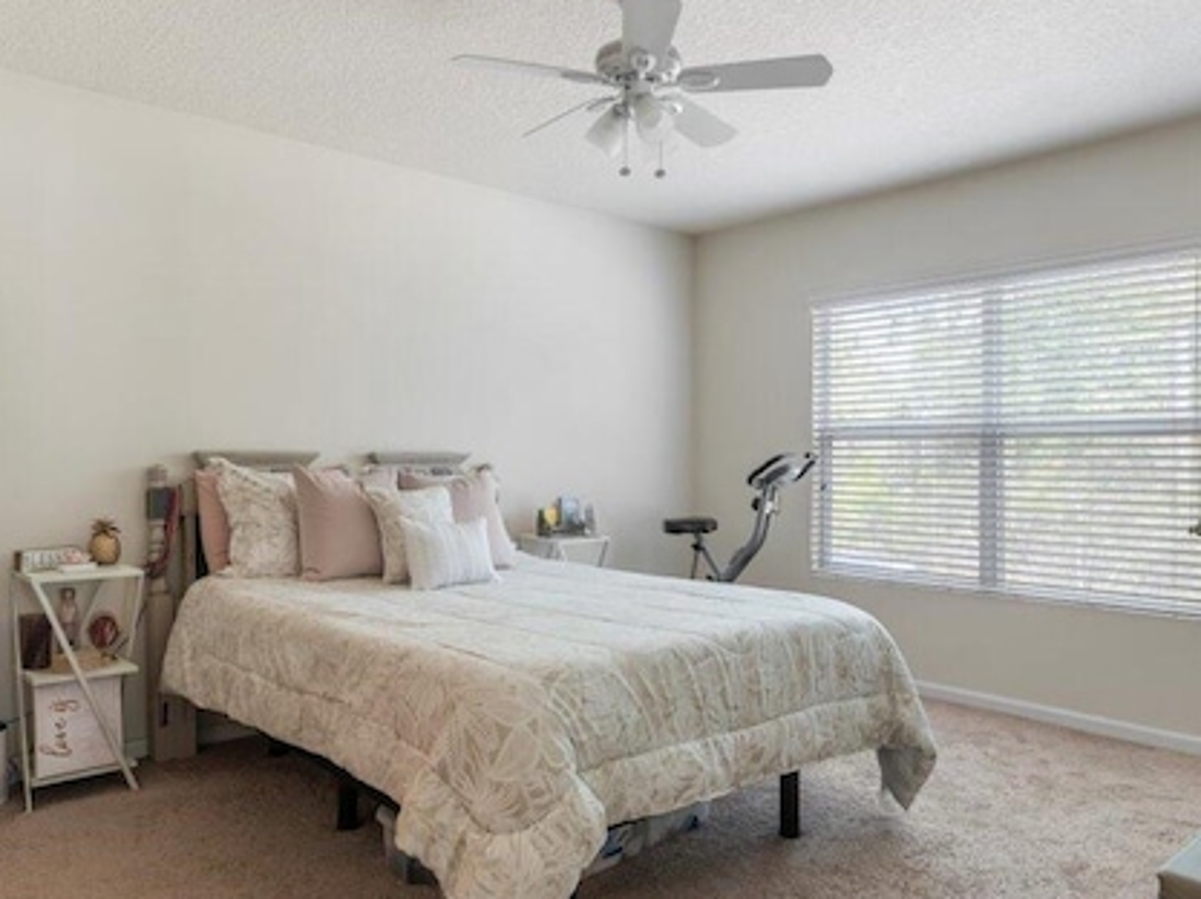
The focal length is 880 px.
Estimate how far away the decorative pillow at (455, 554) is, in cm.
332.8
